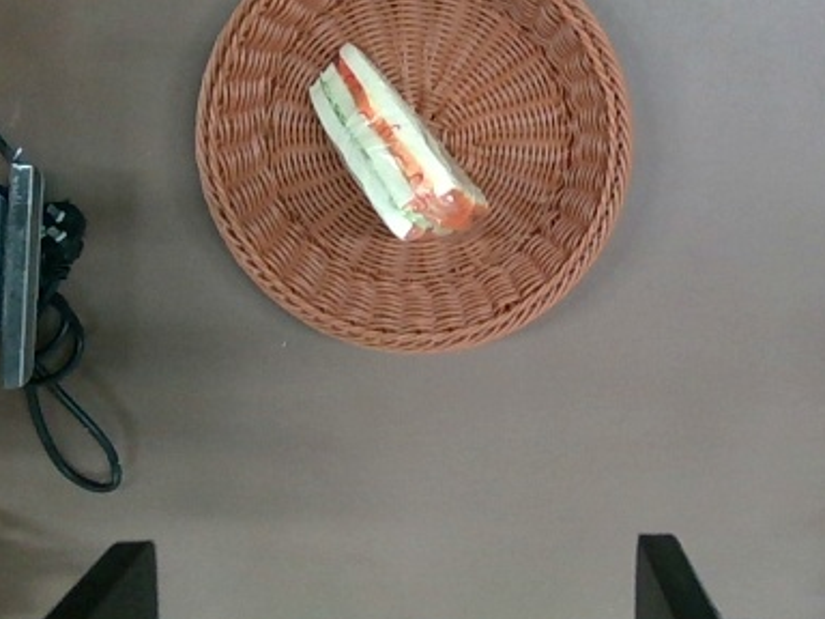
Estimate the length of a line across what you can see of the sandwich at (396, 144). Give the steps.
Real span ≈ 5.4 cm
Edge pixels: (355, 179), (421, 124)
Apparent span = √((421 − 355)² + (179 − 124)²) = 86 px
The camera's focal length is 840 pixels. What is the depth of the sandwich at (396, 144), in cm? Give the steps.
Distance = focal length × real span / apparent span = 840 × 5.4 / 86 = 52.7 cm
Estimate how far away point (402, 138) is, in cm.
51.6
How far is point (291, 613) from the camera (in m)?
0.691
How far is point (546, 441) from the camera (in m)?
0.673
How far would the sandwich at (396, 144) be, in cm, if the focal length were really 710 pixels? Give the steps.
Distance = focal length × real span / apparent span = 710 × 5.4 / 86 = 44.6 cm
